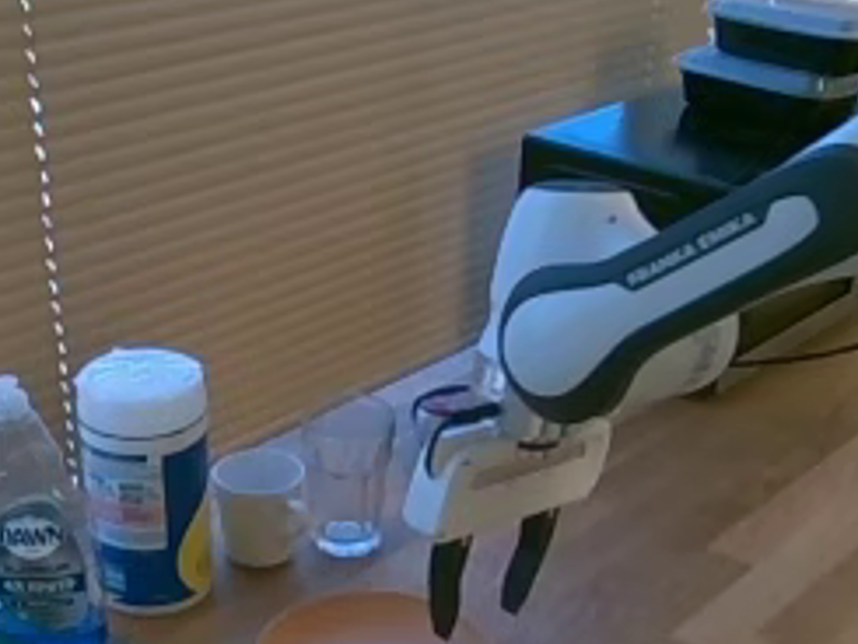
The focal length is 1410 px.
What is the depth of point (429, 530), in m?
1.01
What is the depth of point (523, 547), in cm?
112.8
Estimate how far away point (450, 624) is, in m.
1.08
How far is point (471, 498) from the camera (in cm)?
102.1
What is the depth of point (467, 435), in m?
1.01
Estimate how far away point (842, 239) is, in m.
0.76
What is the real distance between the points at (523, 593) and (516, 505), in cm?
10.3
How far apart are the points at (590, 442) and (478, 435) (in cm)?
13.4
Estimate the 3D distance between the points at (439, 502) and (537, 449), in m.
0.09
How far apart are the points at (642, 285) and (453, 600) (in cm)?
32.6
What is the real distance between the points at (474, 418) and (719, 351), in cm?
17.2
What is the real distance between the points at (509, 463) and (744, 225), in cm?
29.7
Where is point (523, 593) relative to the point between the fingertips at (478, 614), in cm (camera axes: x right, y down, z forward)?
3.9, -1.6, 1.2
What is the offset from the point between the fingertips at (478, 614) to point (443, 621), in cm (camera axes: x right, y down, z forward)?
-3.3, 0.3, -3.8
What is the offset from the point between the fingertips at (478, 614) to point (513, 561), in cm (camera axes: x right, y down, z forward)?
3.0, -4.2, 1.4
